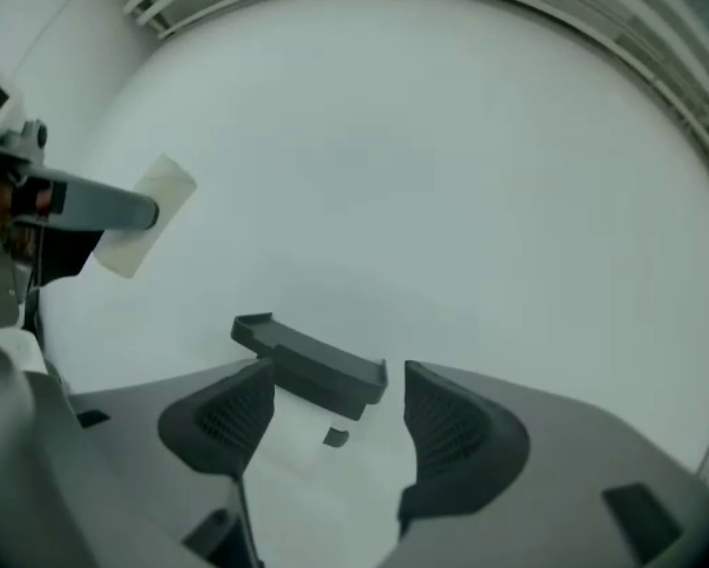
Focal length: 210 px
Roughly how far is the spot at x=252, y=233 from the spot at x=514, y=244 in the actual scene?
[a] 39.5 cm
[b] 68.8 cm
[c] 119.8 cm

[a] 39.5 cm

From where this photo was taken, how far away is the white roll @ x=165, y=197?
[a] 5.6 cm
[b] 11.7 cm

[b] 11.7 cm

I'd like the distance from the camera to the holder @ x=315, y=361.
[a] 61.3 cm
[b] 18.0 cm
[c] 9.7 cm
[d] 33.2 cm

[b] 18.0 cm

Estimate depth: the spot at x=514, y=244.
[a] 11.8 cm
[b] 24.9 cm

[b] 24.9 cm

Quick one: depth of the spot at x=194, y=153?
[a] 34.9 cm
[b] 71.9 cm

[a] 34.9 cm

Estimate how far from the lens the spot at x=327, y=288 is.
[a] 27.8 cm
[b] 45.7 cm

[a] 27.8 cm

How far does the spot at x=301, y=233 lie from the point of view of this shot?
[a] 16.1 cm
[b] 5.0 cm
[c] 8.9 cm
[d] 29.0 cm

[d] 29.0 cm

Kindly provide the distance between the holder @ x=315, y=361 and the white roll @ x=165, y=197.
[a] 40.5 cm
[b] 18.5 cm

[b] 18.5 cm

